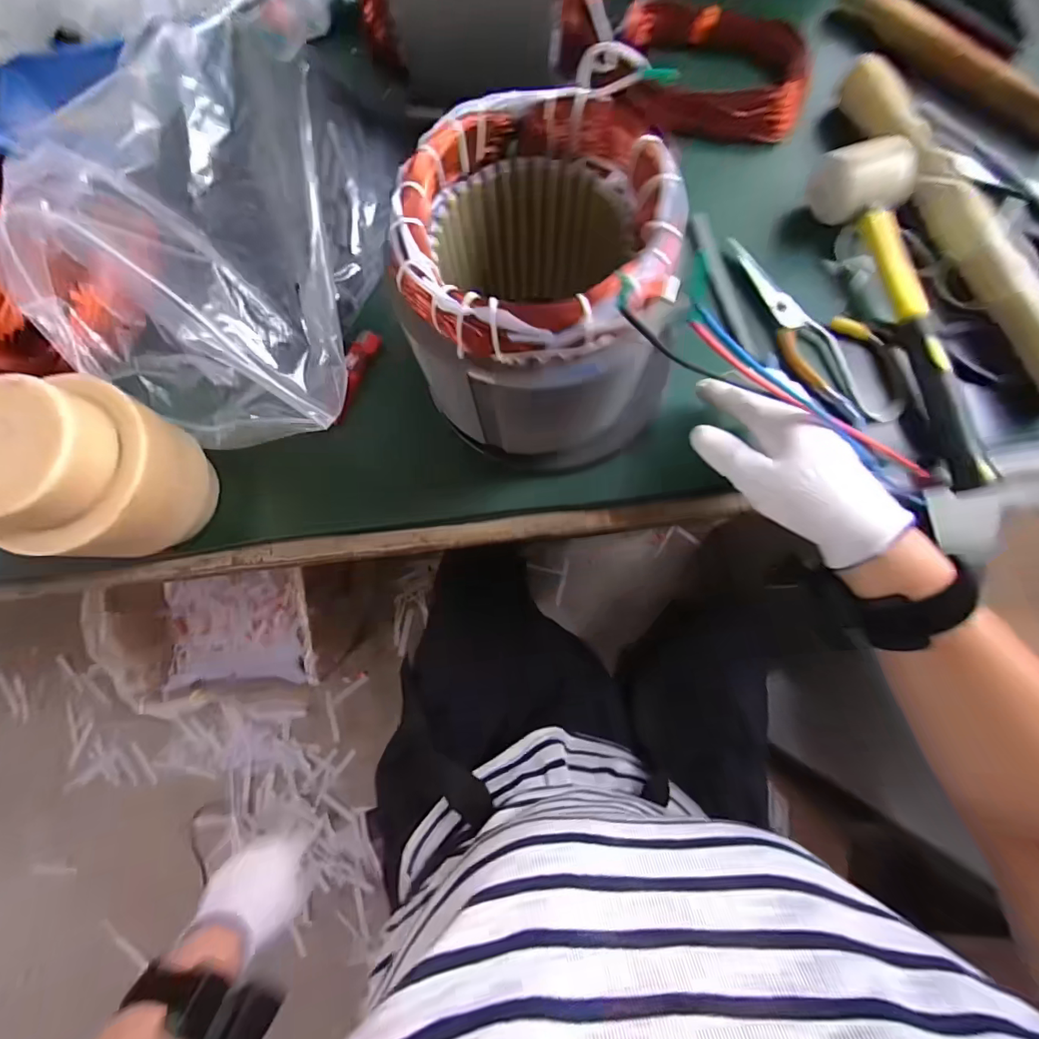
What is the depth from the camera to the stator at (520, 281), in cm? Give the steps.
Edge pixels: (586, 52), (583, 467)
Physical size across the line of sight ≈ 26.2 cm
Apparent size = sqrt((586 - 583)^2 + (467 - 52)^2) = 415 px
Focal length ≈ 470 px
Depth = focal length * physical size / apparent size = 470 * 26.2 / 415 = 29.7 cm
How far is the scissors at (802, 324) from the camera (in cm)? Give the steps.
Edge pixels: (725, 256), (895, 421)
Physical size across the line of sight ≈ 18.7 cm
Apparent size = sqrt((895 - 725)^2 + (421 - 256)^2) = 237 px
Depth = focal length * physical size / apparent size = 470 * 18.7 / 237 = 37.1 cm
